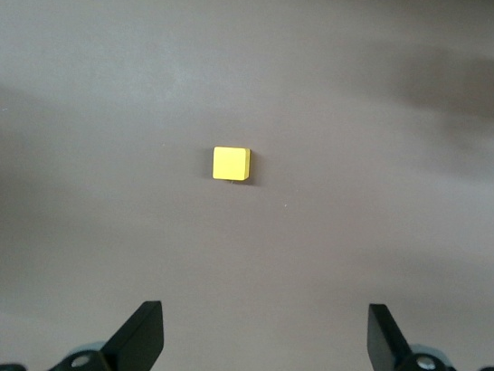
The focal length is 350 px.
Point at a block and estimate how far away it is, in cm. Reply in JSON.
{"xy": [232, 165], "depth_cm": 54.6}
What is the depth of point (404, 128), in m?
0.580
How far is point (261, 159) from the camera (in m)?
0.591
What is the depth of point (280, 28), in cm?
57.0
